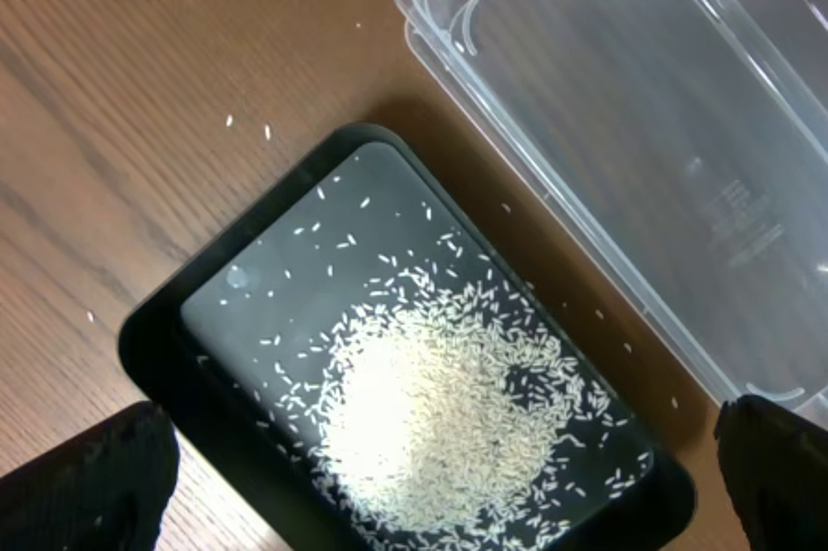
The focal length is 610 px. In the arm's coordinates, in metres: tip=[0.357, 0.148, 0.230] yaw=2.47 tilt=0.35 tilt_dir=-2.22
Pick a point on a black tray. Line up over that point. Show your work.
Black tray: at (192, 368)
Where the gripper would land: (443, 232)
Offset right in the picture ≈ -0.144 m
Offset up in the picture ≈ -0.081 m
Picture right, in the arm's axes = (cos(yaw), sin(yaw)) = (cos(2.47), sin(2.47)) = (-0.783, 0.622)
Picture up, in the arm's axes = (-sin(yaw), cos(yaw)) = (-0.622, -0.783)
Move = offset right × picture right + offset up × picture up = -0.144 × (-0.783, 0.622) + (-0.081) × (-0.622, -0.783) = (0.163, -0.026) m
Target = tip + move = (0.357, 0.148) + (0.163, -0.026) = (0.520, 0.122) m
Length of the move = √(0.163² + (-0.026)²) = 0.165 m
Lined up already (within 0.02 m)? 0.165 ≥ 0.02, so no
